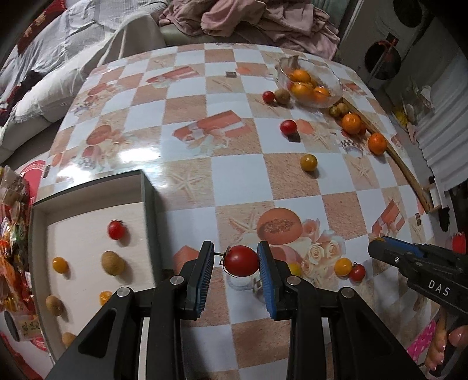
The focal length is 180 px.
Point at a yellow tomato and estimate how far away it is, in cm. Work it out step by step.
Position in the image: (308, 162)
Endpoints: (308, 153), (308, 172)
Span in the image = 172 - 153 = 19 px
Actual span ~ 2.3 cm
Depth = focal length * actual span / span in the image = 180 * 2.3 / 19 = 21.8 cm
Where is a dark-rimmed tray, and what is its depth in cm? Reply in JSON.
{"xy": [145, 201], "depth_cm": 15.3}
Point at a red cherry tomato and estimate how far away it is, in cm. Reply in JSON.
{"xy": [241, 260], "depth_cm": 10.6}
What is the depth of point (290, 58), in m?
0.257
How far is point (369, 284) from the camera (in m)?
0.173
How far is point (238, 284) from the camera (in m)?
0.167
